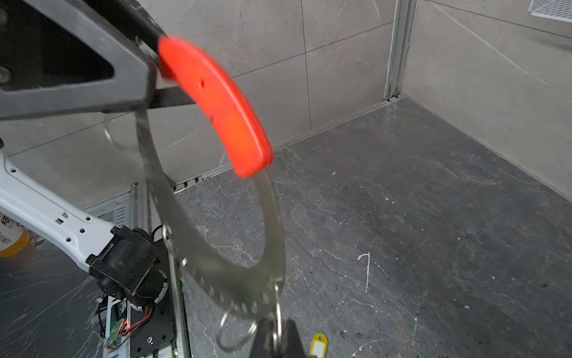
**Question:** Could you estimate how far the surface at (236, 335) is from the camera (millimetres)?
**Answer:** 434mm

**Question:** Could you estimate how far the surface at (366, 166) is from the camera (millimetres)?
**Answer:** 641mm

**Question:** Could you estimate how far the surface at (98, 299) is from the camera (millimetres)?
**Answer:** 501mm

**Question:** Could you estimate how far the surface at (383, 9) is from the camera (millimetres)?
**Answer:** 709mm

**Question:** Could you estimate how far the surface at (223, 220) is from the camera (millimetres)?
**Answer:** 593mm

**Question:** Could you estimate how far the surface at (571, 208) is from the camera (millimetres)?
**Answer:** 497mm

